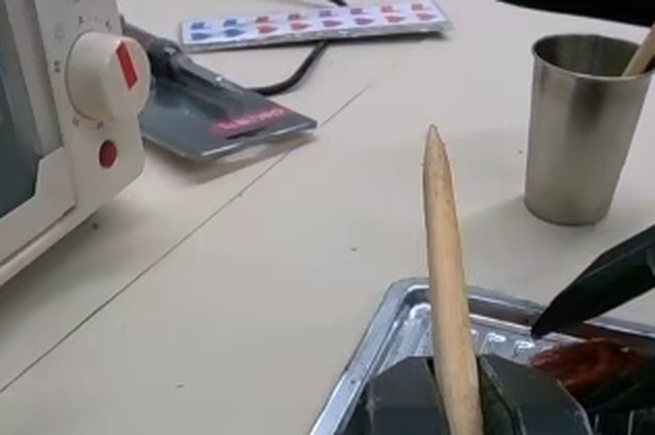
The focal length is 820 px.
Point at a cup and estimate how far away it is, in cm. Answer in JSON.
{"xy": [587, 104], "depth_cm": 41.3}
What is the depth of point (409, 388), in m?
0.084
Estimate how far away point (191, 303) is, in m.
0.399
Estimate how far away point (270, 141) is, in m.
0.523
